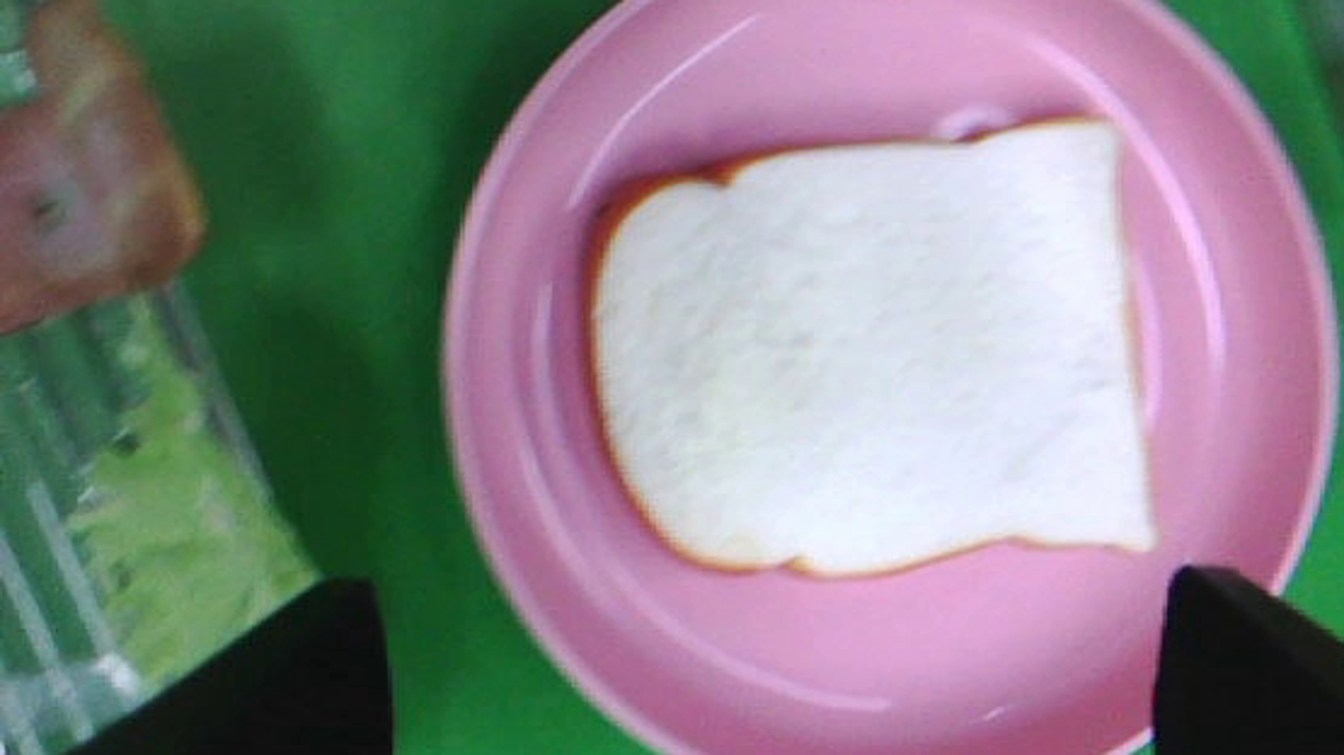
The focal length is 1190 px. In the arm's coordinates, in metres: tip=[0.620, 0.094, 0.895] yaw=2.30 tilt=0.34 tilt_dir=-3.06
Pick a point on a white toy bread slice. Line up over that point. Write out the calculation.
White toy bread slice: pixel (863, 354)
Going straight down, the gripper lands at: (622, 426)
Error right in the picture ≈ 0.054 m
Error up in the picture ≈ 0.015 m
Picture right, in the arm's axes = (cos(yaw), sin(yaw)) = (cos(2.30), sin(2.30)) = (-0.666, 0.746)
Picture up, in the arm's axes = (-sin(yaw), cos(yaw)) = (-0.746, -0.666)
Move = error right × picture right + error up × picture up = 0.054 × (-0.666, 0.746) + 0.015 × (-0.746, -0.666) = (-0.047, 0.030) m
Goal = tip + move = (0.620, 0.094) + (-0.047, 0.030) = (0.573, 0.124) m
Distance to move = √((-0.047)² + 0.030²) = 0.056 m
Already lined up (within 0.02 m)? 0.056 ≥ 0.02, so no
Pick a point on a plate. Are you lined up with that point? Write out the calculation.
Plate: pixel (965, 686)
Going straight down, the gripper lands at: (622, 426)
Error right in the picture ≈ 0.086 m
Error up in the picture ≈ -0.069 m
Picture right, in the arm's axes = (cos(yaw), sin(yaw)) = (cos(2.30), sin(2.30)) = (-0.666, 0.746)
Picture up, in the arm's axes = (-sin(yaw), cos(yaw)) = (-0.746, -0.666)
Move = error right × picture right + error up × picture up = 0.086 × (-0.666, 0.746) + (-0.069) × (-0.746, -0.666) = (-0.006, 0.110) m
Goal = tip + move = (0.620, 0.094) + (-0.006, 0.110) = (0.614, 0.204) m
Distance to move = √((-0.006)² + 0.110²) = 0.110 m
Lined up (within 0.02 m)? 0.110 ≥ 0.02, so no
